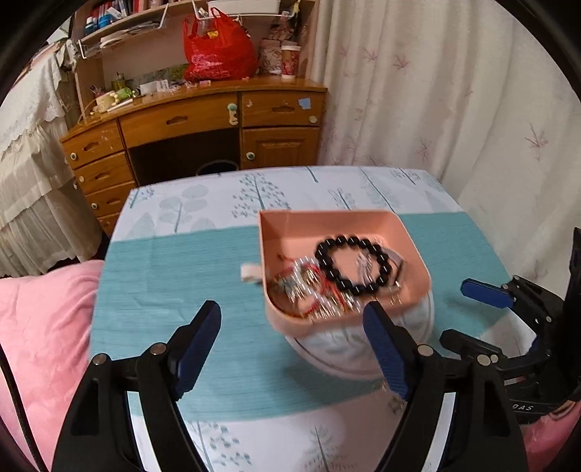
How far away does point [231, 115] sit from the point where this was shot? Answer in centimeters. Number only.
71.9
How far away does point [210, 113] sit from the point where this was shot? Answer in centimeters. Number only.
68.8
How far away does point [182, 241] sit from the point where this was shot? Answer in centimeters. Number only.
26.9
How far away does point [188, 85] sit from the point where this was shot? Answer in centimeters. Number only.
67.6
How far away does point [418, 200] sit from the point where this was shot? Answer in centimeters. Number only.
37.0
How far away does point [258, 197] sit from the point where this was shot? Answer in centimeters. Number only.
33.2
